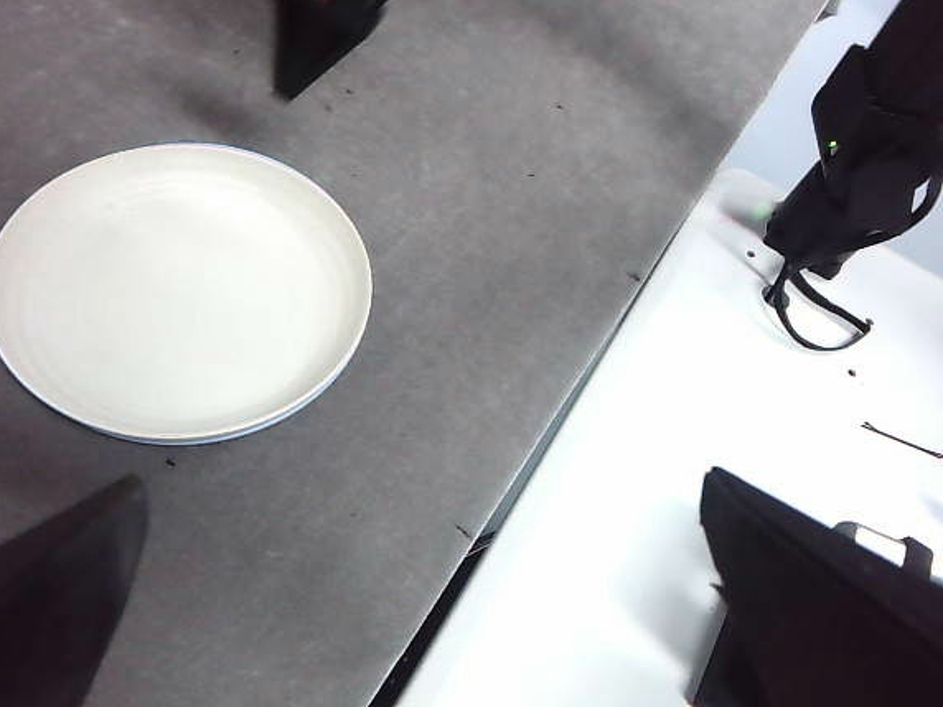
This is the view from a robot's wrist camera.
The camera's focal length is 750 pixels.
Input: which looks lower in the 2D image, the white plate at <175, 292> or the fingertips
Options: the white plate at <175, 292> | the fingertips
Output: the fingertips
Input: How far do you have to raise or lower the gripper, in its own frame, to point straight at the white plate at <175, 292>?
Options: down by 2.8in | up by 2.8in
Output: down by 2.8in
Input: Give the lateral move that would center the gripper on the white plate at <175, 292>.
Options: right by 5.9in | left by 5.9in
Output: left by 5.9in
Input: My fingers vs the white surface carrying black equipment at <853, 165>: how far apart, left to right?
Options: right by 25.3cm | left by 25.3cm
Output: right by 25.3cm
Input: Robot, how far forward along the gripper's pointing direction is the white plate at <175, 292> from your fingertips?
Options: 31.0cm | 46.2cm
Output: 31.0cm
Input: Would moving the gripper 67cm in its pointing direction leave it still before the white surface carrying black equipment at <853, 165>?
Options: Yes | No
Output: No
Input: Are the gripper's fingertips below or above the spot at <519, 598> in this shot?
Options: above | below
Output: above
